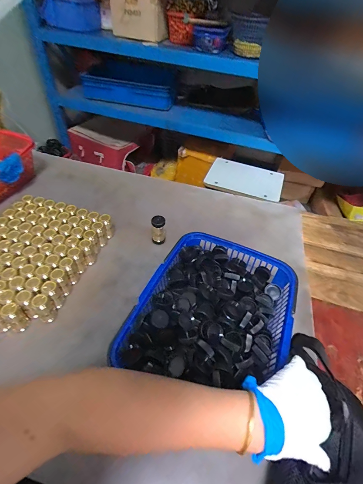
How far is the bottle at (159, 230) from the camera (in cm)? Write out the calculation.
Edge pixels: (158, 215), (158, 244)
Actual size: about 7.7 cm
Size in the image = 244 - 215 = 29 px
Focal length: about 260 px
Depth = focal length * actual size / size in the image = 260 * 7.7 / 29 = 69.0 cm
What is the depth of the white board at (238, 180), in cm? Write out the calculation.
Edge pixels: (207, 172), (281, 191)
Actual size: about 35.5 cm
Size in the image = sqrt((281 - 207)^2 + (191 - 172)^2) = 76 px
Depth = focal length * actual size / size in the image = 260 * 35.5 / 76 = 121.4 cm
